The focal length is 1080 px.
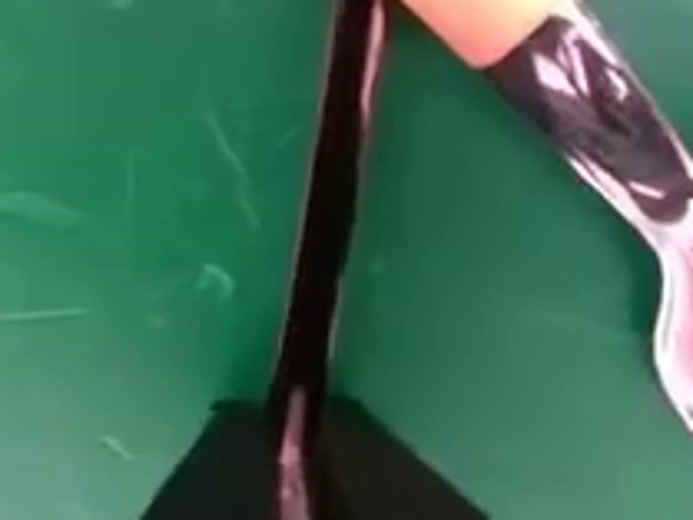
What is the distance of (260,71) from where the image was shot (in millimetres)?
86

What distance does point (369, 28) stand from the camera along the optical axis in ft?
0.281

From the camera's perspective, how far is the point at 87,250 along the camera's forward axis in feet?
0.293

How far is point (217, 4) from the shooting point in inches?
3.29

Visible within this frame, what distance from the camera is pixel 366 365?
0.312 feet

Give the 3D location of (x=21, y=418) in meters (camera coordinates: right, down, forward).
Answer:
(-0.030, 0.014, 0.094)

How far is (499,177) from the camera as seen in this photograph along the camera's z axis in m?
0.090

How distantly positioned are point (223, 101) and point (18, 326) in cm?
2.7

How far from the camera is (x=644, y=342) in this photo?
0.315ft

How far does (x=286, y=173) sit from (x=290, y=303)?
1.1 cm

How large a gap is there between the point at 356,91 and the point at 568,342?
2.9 centimetres

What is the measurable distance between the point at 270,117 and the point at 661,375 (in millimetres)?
40

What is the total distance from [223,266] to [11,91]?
0.075ft

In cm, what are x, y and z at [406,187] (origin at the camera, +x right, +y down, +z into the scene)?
(0.4, -0.6, 9.0)

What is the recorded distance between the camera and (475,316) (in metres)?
0.094

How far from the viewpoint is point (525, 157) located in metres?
0.090

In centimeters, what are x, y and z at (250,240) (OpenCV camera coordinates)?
(-0.8, -0.2, 9.0)

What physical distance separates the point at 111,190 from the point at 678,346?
0.162 feet
